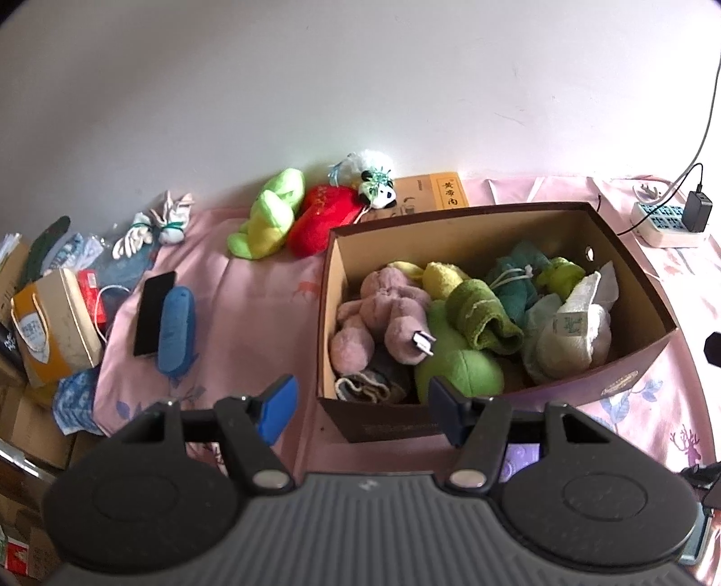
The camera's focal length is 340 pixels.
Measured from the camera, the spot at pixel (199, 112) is 0.499 meters away.
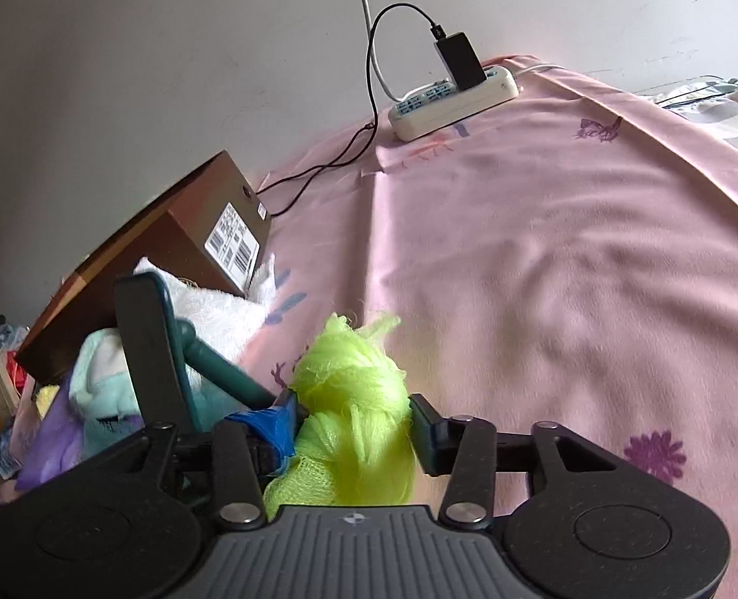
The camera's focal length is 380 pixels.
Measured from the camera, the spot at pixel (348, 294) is 0.270 meters away.
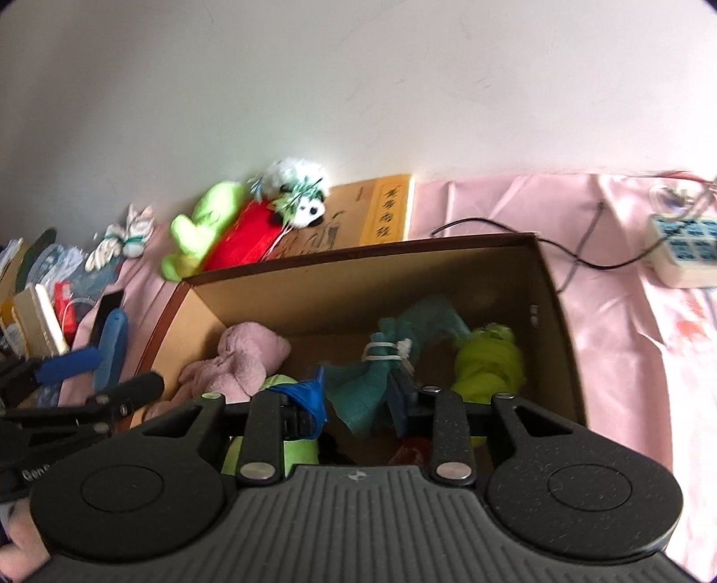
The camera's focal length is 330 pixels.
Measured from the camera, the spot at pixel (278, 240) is 0.473 meters away.
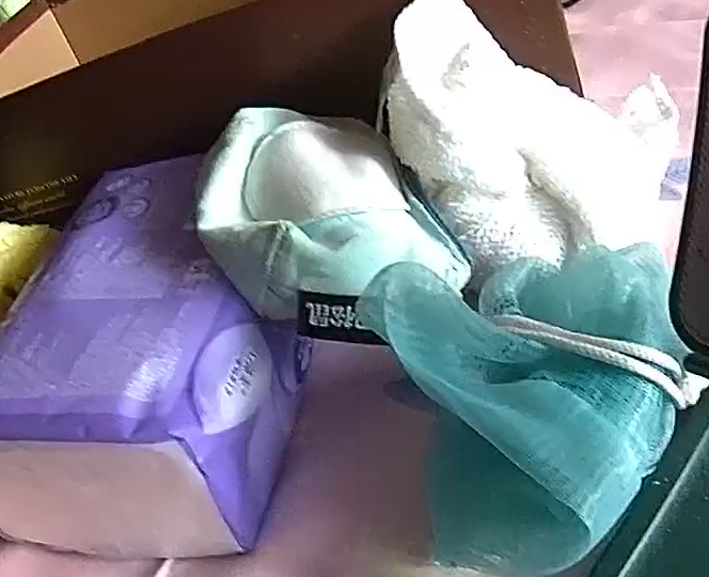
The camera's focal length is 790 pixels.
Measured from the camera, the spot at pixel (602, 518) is 0.173 meters away.
